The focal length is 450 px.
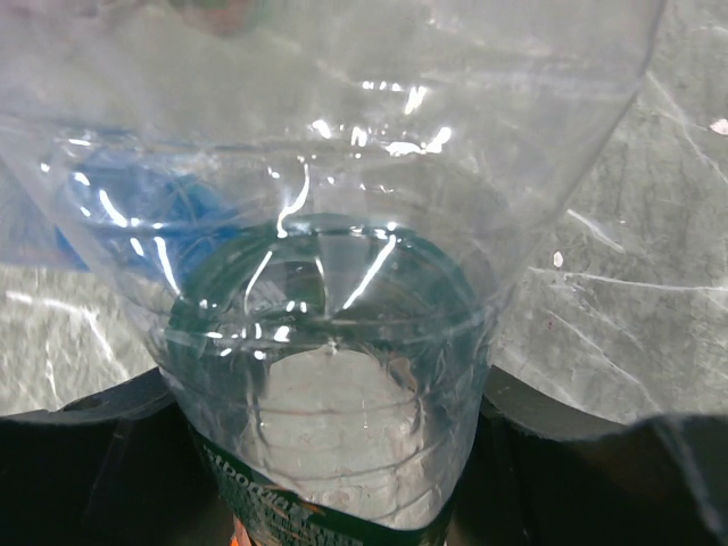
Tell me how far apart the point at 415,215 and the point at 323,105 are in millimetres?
100

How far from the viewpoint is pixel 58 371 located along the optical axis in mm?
333

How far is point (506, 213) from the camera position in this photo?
0.797 ft

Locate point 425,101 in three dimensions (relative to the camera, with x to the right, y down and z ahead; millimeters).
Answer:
(39, -106, 270)

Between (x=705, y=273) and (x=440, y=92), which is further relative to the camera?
(x=440, y=92)

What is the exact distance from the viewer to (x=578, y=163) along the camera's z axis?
247 millimetres

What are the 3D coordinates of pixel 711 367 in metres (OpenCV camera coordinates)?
(0.169, 0.045, 0.213)

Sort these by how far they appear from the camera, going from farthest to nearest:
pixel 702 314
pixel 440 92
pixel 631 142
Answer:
pixel 440 92 → pixel 631 142 → pixel 702 314

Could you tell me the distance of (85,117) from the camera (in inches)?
12.40

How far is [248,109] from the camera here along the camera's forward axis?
0.982 ft

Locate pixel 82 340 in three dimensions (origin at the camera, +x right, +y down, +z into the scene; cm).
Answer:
(-21.1, 4.9, 33.2)

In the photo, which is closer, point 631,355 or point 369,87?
point 631,355

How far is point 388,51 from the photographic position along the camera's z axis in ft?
0.94

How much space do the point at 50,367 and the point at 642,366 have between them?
0.40 meters

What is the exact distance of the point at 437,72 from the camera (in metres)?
0.27

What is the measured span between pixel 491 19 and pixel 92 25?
29.4 cm

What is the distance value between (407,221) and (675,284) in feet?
0.46

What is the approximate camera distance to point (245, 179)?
10.72 inches

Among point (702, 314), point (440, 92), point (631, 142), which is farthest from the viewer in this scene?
point (440, 92)

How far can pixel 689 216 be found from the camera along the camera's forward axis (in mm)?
227

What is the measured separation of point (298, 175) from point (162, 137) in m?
0.11

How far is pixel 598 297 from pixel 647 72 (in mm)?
130

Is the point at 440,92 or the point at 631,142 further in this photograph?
the point at 440,92
